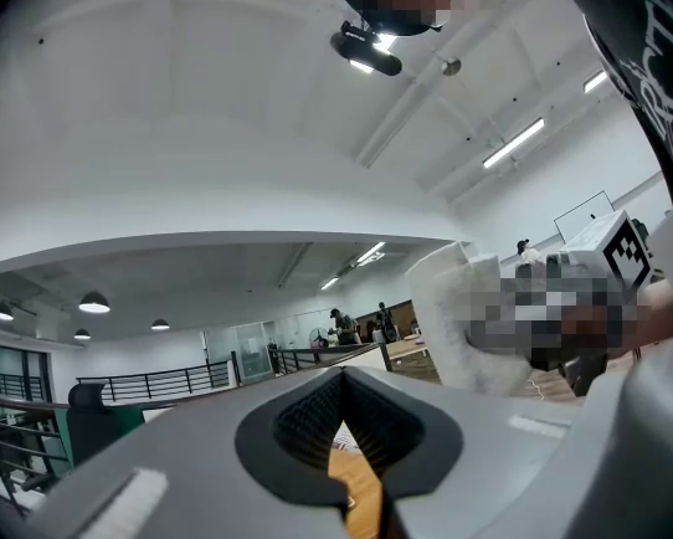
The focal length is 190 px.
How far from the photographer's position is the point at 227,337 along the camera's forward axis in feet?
18.526

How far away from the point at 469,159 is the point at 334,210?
323.6 cm

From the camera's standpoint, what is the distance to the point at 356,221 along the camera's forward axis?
2.126 m

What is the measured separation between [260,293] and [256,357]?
7.557 ft

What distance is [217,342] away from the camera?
17.813 ft

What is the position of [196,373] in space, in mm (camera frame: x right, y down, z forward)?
(-4388, 3150, 4624)

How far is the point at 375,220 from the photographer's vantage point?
2.309 meters

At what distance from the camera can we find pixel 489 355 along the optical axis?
0.132m

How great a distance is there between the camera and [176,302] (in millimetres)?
4304

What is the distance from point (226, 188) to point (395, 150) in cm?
255.3

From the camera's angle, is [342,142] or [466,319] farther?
[342,142]

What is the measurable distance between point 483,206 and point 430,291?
16.527 ft

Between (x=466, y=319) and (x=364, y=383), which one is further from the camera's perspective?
(x=466, y=319)

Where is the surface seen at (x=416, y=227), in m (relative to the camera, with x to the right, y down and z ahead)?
(1.244, -0.662, 2.752)

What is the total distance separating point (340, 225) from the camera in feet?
6.472

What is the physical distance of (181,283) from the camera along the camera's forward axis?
382.7 cm

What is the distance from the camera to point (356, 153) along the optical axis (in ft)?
8.816

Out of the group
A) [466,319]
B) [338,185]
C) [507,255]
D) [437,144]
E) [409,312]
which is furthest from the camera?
[409,312]

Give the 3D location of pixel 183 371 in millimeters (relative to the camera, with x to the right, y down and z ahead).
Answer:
(-4793, 3086, 4449)

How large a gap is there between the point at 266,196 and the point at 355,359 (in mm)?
1640

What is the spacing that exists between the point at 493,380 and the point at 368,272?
5.929 metres

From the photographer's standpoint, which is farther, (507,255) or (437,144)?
(507,255)

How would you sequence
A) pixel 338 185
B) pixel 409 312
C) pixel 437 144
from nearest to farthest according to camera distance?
pixel 338 185 < pixel 437 144 < pixel 409 312
